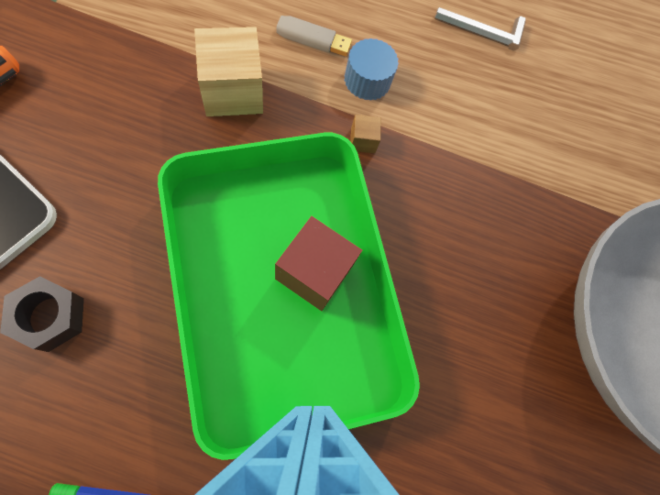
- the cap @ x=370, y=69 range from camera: 12 in
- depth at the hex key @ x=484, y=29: 13 in
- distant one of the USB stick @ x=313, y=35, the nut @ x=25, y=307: the USB stick
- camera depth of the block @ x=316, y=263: 10 in
